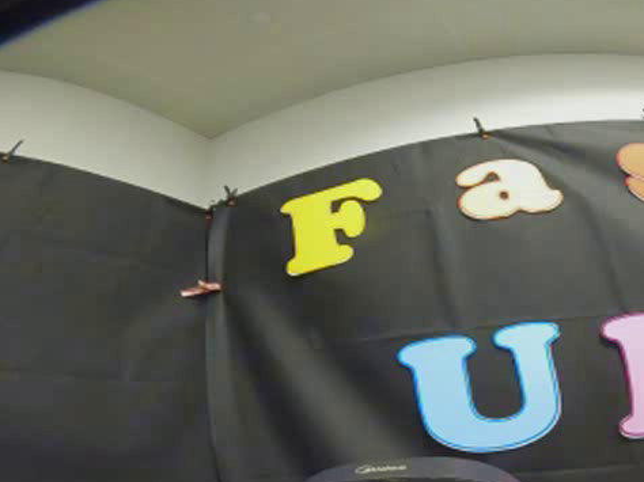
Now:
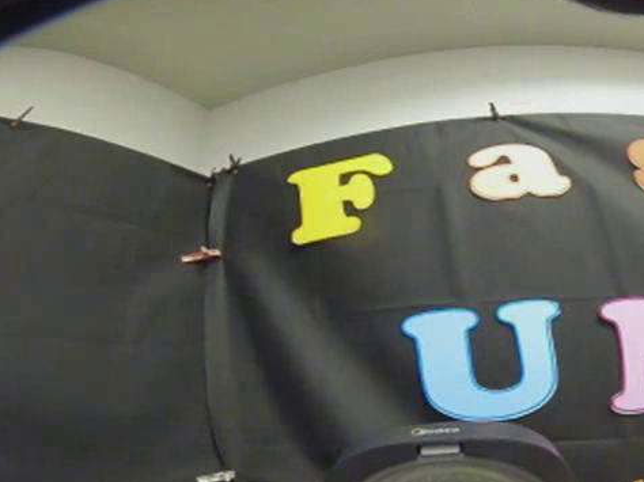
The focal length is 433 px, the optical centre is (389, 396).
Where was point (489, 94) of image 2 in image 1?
[478, 109]
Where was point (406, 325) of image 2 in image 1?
[402, 354]
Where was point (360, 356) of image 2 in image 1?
[358, 388]
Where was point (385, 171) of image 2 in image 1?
[374, 196]
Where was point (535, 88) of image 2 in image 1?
[524, 100]
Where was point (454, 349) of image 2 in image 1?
[452, 378]
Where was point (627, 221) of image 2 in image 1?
[623, 233]
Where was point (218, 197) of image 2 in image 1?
[216, 230]
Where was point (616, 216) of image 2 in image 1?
[612, 228]
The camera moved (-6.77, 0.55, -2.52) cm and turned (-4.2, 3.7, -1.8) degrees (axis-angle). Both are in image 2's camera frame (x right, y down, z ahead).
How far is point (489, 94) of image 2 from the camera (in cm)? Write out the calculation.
Match in image 1: (478, 109)
Lens distortion: too large to triangulate
Depth ≈ 95.8 cm
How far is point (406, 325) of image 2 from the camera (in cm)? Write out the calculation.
Match in image 1: (402, 354)
Lens distortion: too large to triangulate
Depth ≈ 97.1 cm
